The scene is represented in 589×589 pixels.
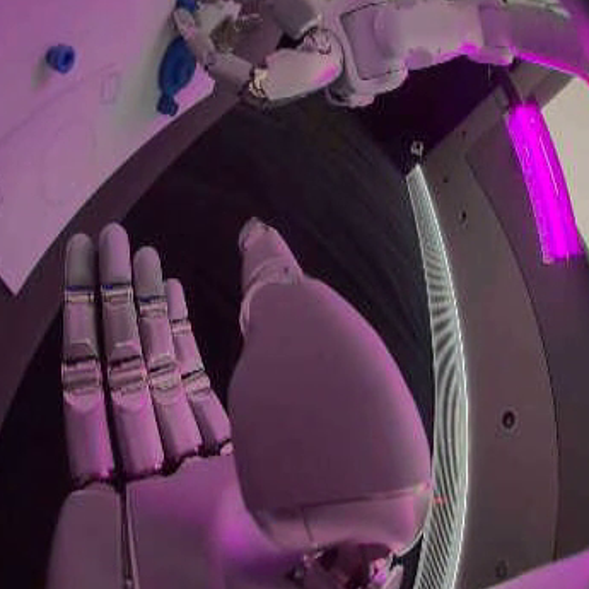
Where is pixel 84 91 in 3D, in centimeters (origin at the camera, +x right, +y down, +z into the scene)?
(-14.2, -12.7, 9.6)

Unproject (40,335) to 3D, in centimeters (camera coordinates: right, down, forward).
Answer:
(-29.6, 3.3, 15.6)

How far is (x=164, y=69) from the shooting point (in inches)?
6.80

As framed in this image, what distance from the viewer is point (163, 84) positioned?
0.185 metres

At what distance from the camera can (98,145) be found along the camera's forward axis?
144mm

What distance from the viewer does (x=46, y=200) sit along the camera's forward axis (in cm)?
10.5

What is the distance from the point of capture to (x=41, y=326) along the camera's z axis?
157 millimetres

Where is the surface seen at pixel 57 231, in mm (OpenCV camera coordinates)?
(-212, -54, 132)

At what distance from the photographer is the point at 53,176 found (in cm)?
10.4

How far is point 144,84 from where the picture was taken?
162 mm

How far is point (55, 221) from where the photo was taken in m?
0.125

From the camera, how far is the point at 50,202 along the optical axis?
110 mm
